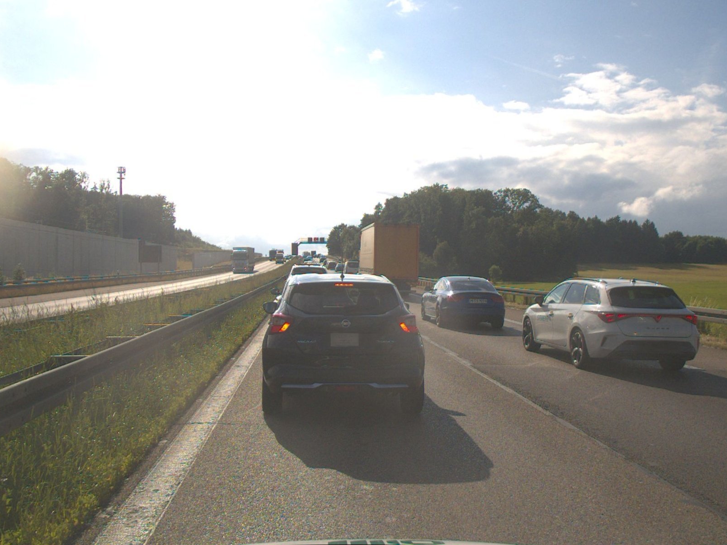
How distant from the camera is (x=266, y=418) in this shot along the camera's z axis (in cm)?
753

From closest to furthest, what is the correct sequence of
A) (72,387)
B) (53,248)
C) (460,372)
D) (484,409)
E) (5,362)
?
(72,387)
(5,362)
(484,409)
(460,372)
(53,248)

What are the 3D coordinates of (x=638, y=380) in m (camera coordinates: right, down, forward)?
(4.02, 1.50, 10.83)

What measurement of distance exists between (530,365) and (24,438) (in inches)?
333

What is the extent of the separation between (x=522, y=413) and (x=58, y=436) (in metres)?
4.73

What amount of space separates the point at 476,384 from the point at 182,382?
389 cm

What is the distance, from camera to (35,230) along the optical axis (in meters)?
66.0

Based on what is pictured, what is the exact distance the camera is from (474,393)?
928cm

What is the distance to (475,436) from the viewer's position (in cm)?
689

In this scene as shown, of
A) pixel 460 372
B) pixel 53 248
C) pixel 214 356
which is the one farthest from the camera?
pixel 53 248

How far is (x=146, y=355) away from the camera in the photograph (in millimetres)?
8749

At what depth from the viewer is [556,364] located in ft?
41.0

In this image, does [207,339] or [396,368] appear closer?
[396,368]

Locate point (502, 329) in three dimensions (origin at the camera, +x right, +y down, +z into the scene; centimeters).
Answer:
(380, 147, 2011)

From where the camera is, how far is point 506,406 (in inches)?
335

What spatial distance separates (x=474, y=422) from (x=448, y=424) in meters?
0.30

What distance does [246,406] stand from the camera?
8.20 meters

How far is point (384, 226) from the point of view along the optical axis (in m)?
41.2

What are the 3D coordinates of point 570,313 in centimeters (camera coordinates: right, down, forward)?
(356, 67, 1268)

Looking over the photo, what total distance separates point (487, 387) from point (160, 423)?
458 centimetres

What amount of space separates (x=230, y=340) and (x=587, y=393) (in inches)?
287

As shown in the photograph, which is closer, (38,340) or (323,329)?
(323,329)

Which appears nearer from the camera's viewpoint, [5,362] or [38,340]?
[5,362]
